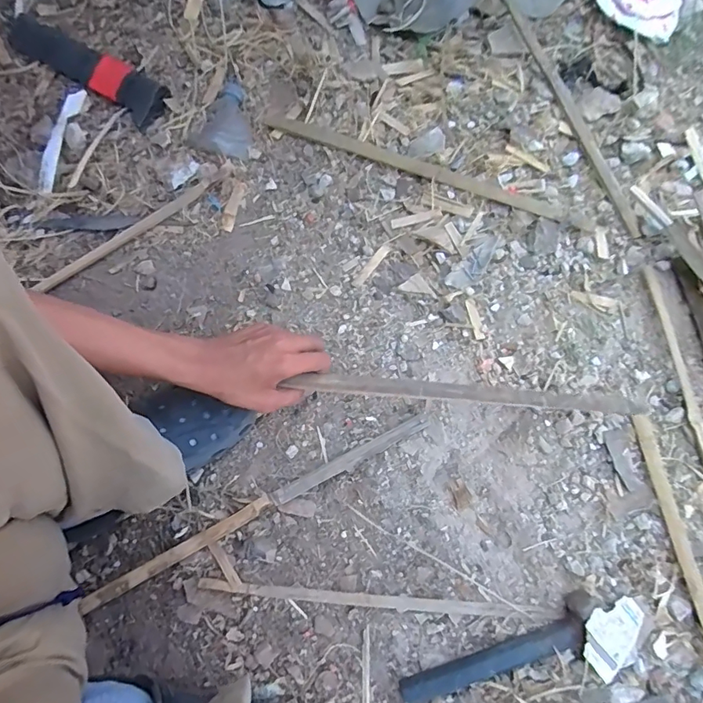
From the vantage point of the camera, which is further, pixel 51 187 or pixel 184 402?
pixel 51 187

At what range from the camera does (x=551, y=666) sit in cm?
51.2

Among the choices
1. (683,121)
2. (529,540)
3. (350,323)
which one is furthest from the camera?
(683,121)

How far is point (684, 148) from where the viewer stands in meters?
0.692

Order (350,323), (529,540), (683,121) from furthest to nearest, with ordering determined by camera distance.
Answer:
1. (683,121)
2. (350,323)
3. (529,540)

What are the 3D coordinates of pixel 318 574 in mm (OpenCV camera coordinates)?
(-39, 265, 561)

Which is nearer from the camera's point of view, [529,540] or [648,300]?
[529,540]

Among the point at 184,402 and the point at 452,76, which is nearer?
the point at 184,402

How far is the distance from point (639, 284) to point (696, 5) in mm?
481

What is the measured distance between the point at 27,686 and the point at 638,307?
2.463ft

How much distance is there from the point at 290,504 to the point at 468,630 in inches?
9.77

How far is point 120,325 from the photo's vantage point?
18.46 inches

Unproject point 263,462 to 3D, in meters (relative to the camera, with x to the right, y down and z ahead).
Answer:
(-0.112, 0.140, 0.596)

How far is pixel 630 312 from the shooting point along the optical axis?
2.106ft

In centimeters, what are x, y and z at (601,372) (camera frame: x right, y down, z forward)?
(32.5, 2.8, 61.5)

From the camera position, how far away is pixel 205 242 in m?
0.674

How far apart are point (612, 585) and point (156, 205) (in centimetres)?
76.2

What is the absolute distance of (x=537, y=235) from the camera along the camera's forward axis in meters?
0.669

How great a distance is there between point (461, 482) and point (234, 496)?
27.9 cm

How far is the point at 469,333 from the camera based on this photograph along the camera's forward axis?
2.052ft

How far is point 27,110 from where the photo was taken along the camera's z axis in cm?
71.3

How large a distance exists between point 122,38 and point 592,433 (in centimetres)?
92.2

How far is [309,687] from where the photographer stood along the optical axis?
1.694ft
